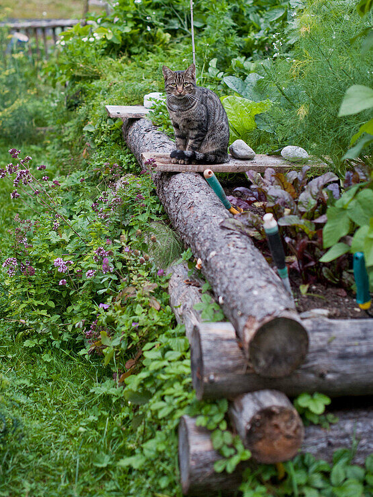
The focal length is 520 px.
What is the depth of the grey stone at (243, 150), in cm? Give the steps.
Endpoints: (229, 152), (254, 152)
Actual size ~ 17.0 cm
Size in pixels = 254 - 229 = 25 px
Depth = focal length * actual size / size in pixels = 520 * 17.0 / 25 = 353.6 cm
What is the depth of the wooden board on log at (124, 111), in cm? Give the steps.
Endpoints: (106, 110), (149, 111)
Actual size ~ 34.5 cm
Size in pixels = sqrt((149 - 106)**2 + (111 - 110)**2) = 43 px
Depth = focal length * actual size / size in pixels = 520 * 34.5 / 43 = 417.2 cm
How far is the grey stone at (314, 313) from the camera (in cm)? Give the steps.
Endpoints: (299, 315), (329, 312)
Actual size ~ 12.5 cm
Size in pixels = sqrt((329 - 299)**2 + (315 - 312)**2) = 30 px
Depth = focal length * actual size / size in pixels = 520 * 12.5 / 30 = 216.7 cm
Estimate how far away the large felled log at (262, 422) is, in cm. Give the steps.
Endpoints: (232, 426), (303, 426)
Actual size ~ 25.2 cm
Size in pixels = 303 - 232 = 71 px
Depth = focal length * actual size / size in pixels = 520 * 25.2 / 71 = 184.6 cm
